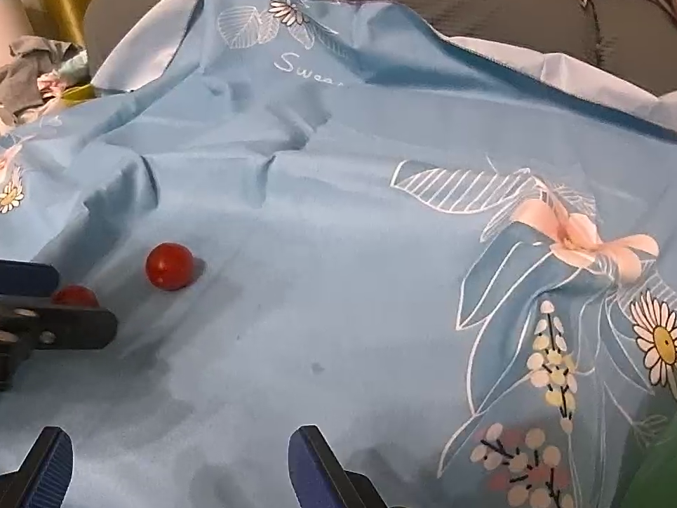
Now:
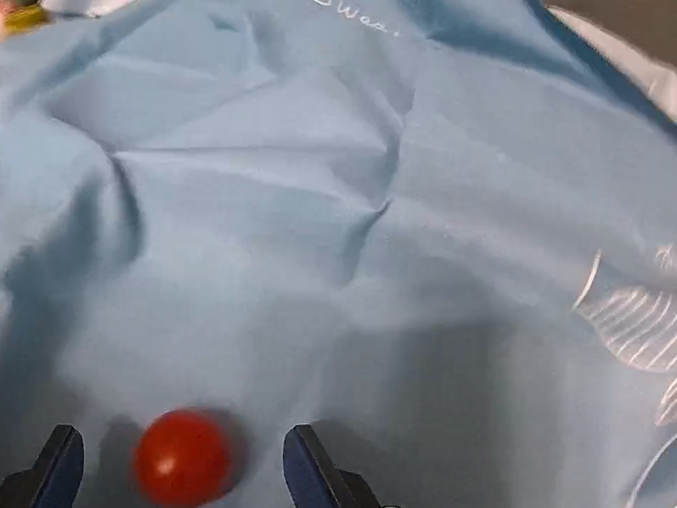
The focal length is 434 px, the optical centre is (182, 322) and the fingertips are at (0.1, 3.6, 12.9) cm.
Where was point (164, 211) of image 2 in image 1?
[169, 182]
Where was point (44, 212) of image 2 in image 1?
[106, 179]
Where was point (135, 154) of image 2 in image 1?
[154, 155]
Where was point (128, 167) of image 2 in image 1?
[151, 161]
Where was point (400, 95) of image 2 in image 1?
[318, 117]
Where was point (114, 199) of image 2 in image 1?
[143, 175]
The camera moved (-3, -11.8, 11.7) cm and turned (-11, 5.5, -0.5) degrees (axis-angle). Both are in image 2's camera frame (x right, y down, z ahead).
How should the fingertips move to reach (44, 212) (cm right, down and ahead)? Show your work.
In image 1: (106, 179)
Lens distortion: small
With the camera's turn undone = (106, 179) rotated by (11, -5.5, 0.5) degrees = (55, 73)
Shift in y = 73 - 212 = -139 px
Pixels from centre = 73 - 322 = -249 px
Depth = (focal length * move down - pixels from centre * move ahead) / shift = (434 * (-11.8) - (-249) * 11.7) / (-139) = (-5121.2 - (-2913.3)) / (-139) = -2207.9 / (-139) = 15.9 cm
Right of the camera ~ -5.4 cm
Down from the camera ~ -4.3 cm
From the fingertips = (right, down, depth) - fingertips = (-5.4, -4.3, 15.9) - (0.1, 3.6, 12.9) = (-5.5, -7.9, 3.0) cm
Is that point where the fingertips would close? no
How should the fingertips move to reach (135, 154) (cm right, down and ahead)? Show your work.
In image 1: (154, 155)
Lens distortion: too large to triangulate
Estimated depth ~ 16.3 cm
Right of the camera ~ -1.9 cm
Down from the camera ~ -6.7 cm
From the fingertips = (right, down, depth) - fingertips = (-1.9, -6.7, 16.3) - (0.1, 3.6, 12.9) = (-2.0, -10.3, 3.4) cm
Is that point where the fingertips would close? no
